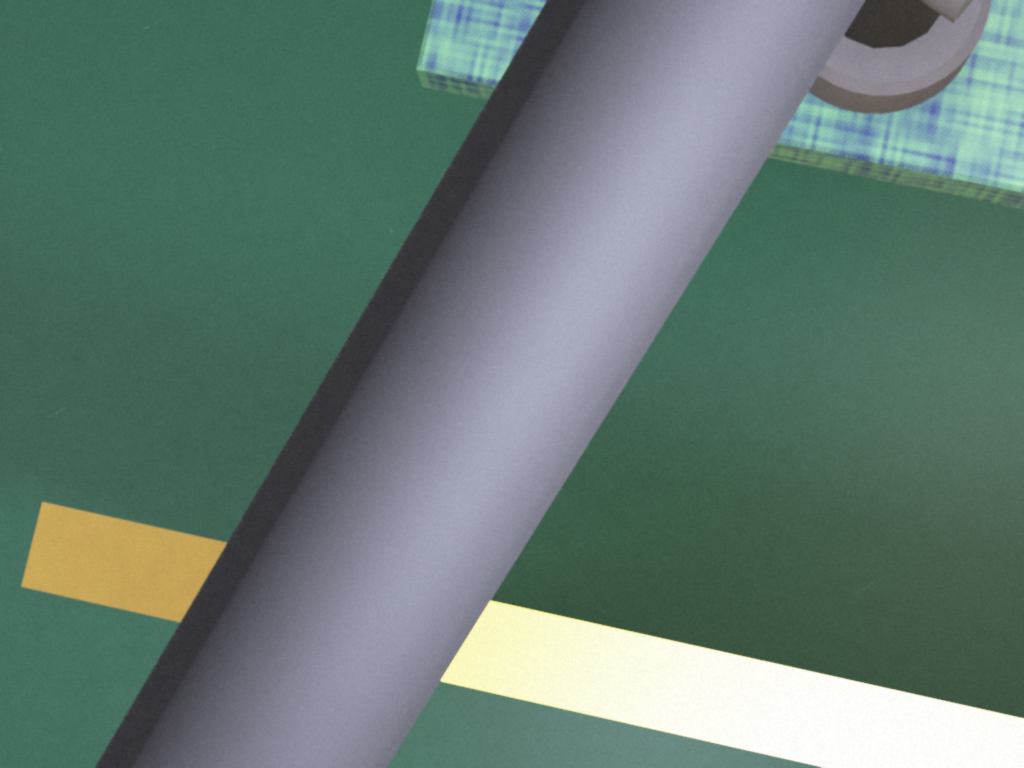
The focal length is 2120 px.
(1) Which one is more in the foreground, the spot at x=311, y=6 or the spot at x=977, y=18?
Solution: the spot at x=977, y=18
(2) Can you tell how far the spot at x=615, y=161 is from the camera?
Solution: 36.3cm
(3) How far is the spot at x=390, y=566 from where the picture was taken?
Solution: 38.0cm
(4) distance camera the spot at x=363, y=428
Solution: 37.9cm
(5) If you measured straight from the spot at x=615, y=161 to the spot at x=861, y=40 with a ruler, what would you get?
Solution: 46.5cm
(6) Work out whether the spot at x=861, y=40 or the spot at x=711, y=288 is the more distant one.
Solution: the spot at x=711, y=288
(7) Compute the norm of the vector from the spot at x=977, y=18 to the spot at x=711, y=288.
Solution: 73.8cm
